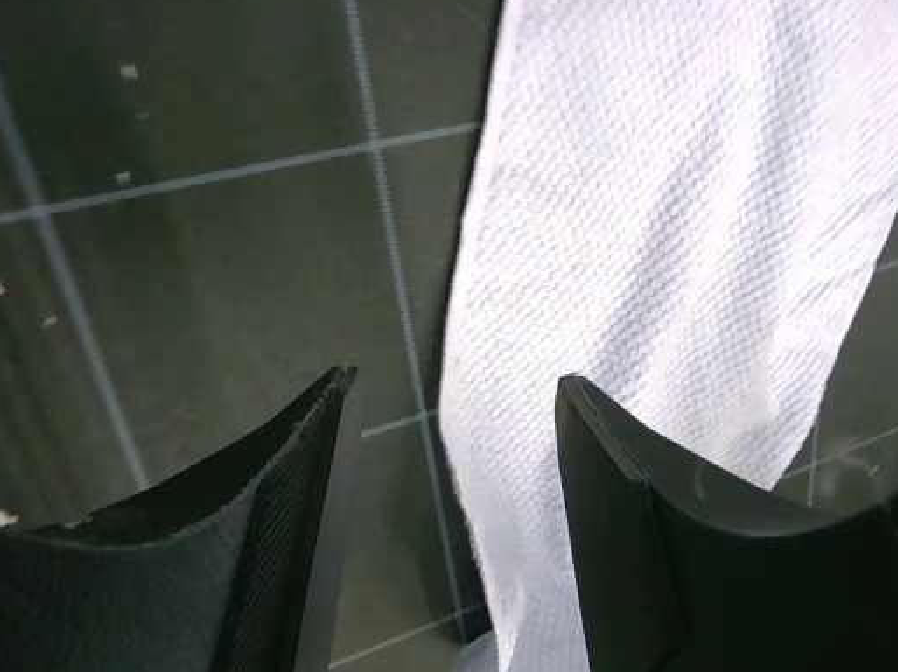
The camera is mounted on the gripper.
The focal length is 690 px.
[request] With 8.5 cm more along my pointing direction, would I still be short of the white towel at <699, 228>? Return a boolean.
[reply] true
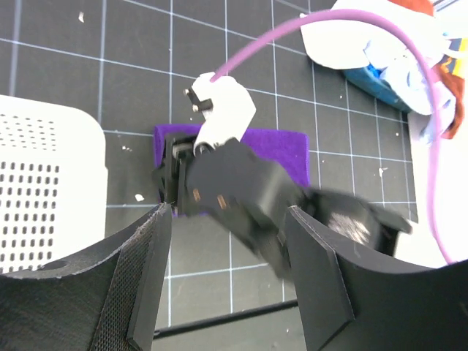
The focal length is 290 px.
[request] With 14 cm more along my pointing direction, would I still be short of the purple towel at <284, 149>? Return a boolean.
[reply] true
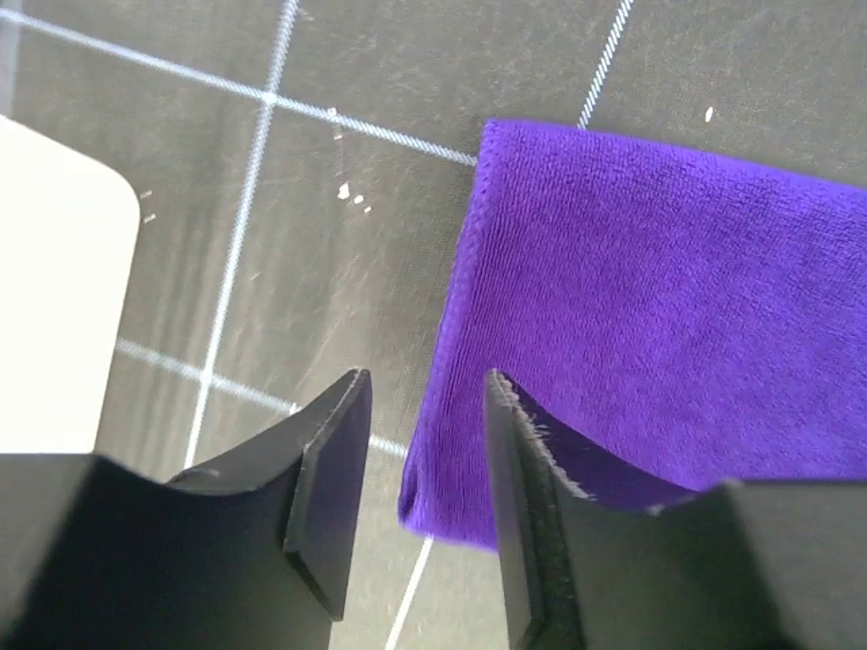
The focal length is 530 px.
[request] With 6.7 cm more along my pointing direction, would I still be short of the towel at <676, 297>? Return a boolean.
[reply] false
